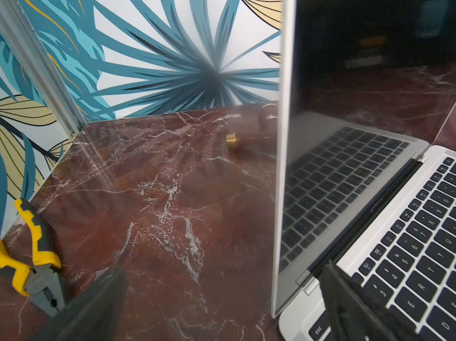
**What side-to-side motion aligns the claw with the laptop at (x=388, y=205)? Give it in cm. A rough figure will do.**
My estimate is 17 cm right.

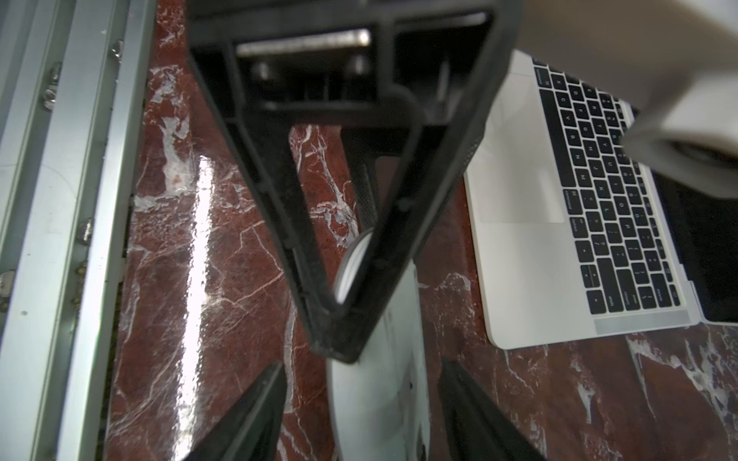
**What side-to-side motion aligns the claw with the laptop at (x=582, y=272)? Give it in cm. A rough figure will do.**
My estimate is 18 cm right.

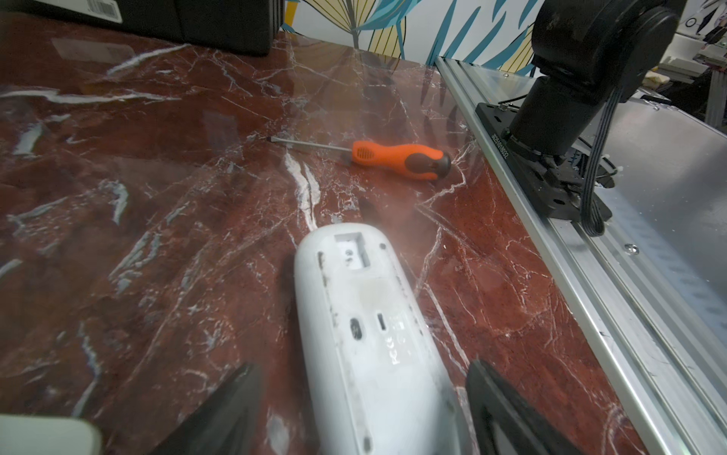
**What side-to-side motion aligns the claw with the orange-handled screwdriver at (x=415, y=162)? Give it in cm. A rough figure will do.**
My estimate is 4 cm right.

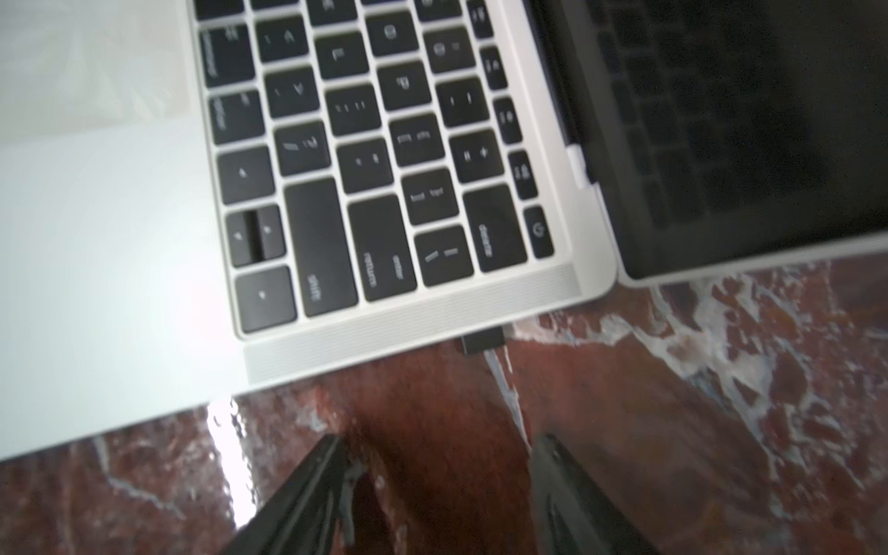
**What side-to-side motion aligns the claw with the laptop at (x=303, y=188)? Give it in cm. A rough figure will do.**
My estimate is 4 cm left.

